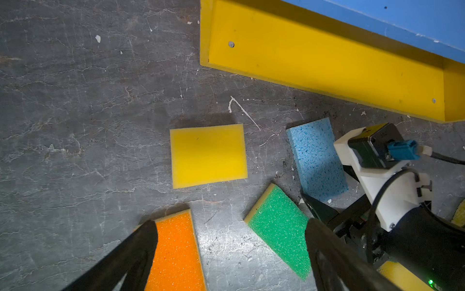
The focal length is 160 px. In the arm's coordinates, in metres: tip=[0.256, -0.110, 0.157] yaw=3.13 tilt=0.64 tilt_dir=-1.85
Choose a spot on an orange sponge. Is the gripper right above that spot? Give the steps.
Orange sponge: pixel (176, 273)
Where the gripper would land: (210, 191)
Offset right in the picture ≈ -0.041 m
Offset up in the picture ≈ -0.088 m
Picture right, in the arm's axes = (cos(yaw), sin(yaw)) = (cos(3.13), sin(3.13)) = (-1.000, 0.012)
Picture up, in the arm's axes = (-sin(yaw), cos(yaw)) = (-0.012, -1.000)
Move = offset right · picture right + offset up · picture up = -0.041 · (-1.000, 0.012) + (-0.088) · (-0.012, -1.000) = (0.042, 0.088) m
Target = tip + move = (0.256, -0.110) + (0.042, 0.088) = (0.298, -0.022) m
Length of the move = √(0.042² + 0.088²) = 0.098 m
Lined up (within 0.02 m)? 0.098 ≥ 0.02, so no
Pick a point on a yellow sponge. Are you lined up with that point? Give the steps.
Yellow sponge: pixel (207, 149)
Where the gripper would land: (210, 191)
Offset right in the picture ≈ -0.008 m
Offset up in the picture ≈ 0.055 m
Picture right, in the arm's axes = (cos(yaw), sin(yaw)) = (cos(3.13), sin(3.13)) = (-1.000, 0.012)
Picture up, in the arm's axes = (-sin(yaw), cos(yaw)) = (-0.012, -1.000)
Move = offset right · picture right + offset up · picture up = -0.008 · (-1.000, 0.012) + 0.055 · (-0.012, -1.000) = (0.007, -0.055) m
Target = tip + move = (0.256, -0.110) + (0.007, -0.055) = (0.263, -0.165) m
Length of the move = √(0.007² + (-0.055)²) = 0.055 m
Lined up (within 0.02 m)? 0.055 ≥ 0.02, so no
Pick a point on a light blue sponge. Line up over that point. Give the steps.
Light blue sponge: pixel (323, 182)
Where the gripper would land: (210, 191)
Offset right in the picture ≈ 0.178 m
Offset up in the picture ≈ 0.010 m
Picture right, in the arm's axes = (cos(yaw), sin(yaw)) = (cos(3.13), sin(3.13)) = (-1.000, 0.012)
Picture up, in the arm's axes = (-sin(yaw), cos(yaw)) = (-0.012, -1.000)
Move = offset right · picture right + offset up · picture up = 0.178 · (-1.000, 0.012) + 0.010 · (-0.012, -1.000) = (-0.178, -0.008) m
Target = tip + move = (0.256, -0.110) + (-0.178, -0.008) = (0.078, -0.118) m
Length of the move = √((-0.178)² + (-0.008)²) = 0.178 m
Lined up already (within 0.02 m)? 0.178 ≥ 0.02, so no
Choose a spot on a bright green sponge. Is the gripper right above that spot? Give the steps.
Bright green sponge: pixel (275, 218)
Where the gripper would land: (210, 191)
Offset right in the picture ≈ 0.091 m
Offset up in the picture ≈ -0.035 m
Picture right, in the arm's axes = (cos(yaw), sin(yaw)) = (cos(3.13), sin(3.13)) = (-1.000, 0.012)
Picture up, in the arm's axes = (-sin(yaw), cos(yaw)) = (-0.012, -1.000)
Move = offset right · picture right + offset up · picture up = 0.091 · (-1.000, 0.012) + (-0.035) · (-0.012, -1.000) = (-0.091, 0.036) m
Target = tip + move = (0.256, -0.110) + (-0.091, 0.036) = (0.165, -0.074) m
Length of the move = √((-0.091)² + 0.036²) = 0.098 m
Lined up (within 0.02 m)? 0.098 ≥ 0.02, so no
